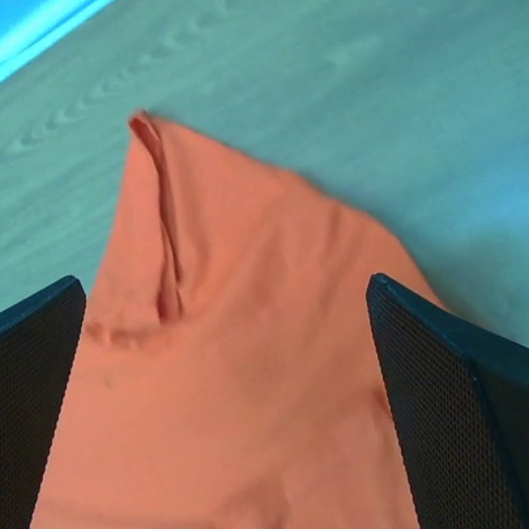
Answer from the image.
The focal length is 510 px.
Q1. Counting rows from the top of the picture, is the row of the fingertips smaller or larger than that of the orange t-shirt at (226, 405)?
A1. smaller

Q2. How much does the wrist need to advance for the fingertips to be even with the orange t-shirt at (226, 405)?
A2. about 3.5 cm

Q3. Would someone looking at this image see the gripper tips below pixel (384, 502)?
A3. no

